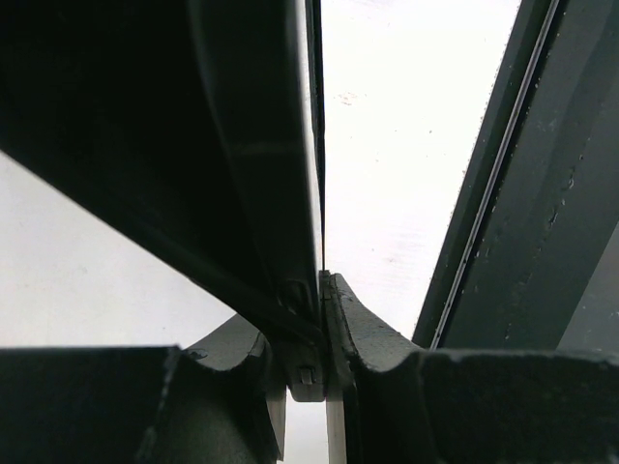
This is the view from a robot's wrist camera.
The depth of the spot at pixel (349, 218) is 325 millimeters.
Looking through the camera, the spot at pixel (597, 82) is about 304 millimeters away.
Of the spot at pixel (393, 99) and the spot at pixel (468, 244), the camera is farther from the spot at pixel (468, 244).
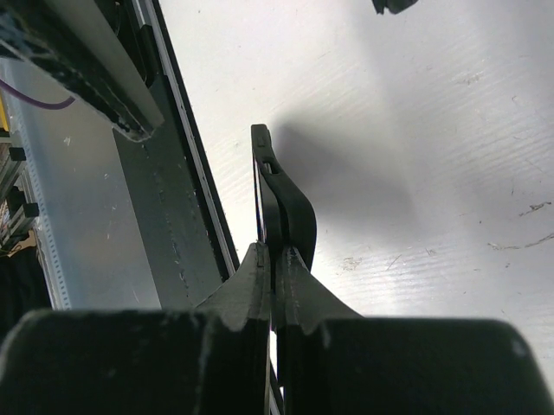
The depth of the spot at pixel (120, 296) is 491 millimeters.
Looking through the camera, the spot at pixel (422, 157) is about 207 millimeters away.
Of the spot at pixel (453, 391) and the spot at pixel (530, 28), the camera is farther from the spot at pixel (530, 28).
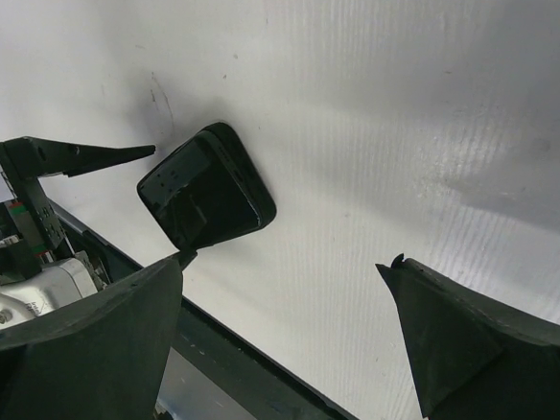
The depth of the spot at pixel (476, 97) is 136 millimeters.
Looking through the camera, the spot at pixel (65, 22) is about 315 millimeters away.
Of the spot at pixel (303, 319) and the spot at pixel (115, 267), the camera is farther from the spot at pixel (115, 267).
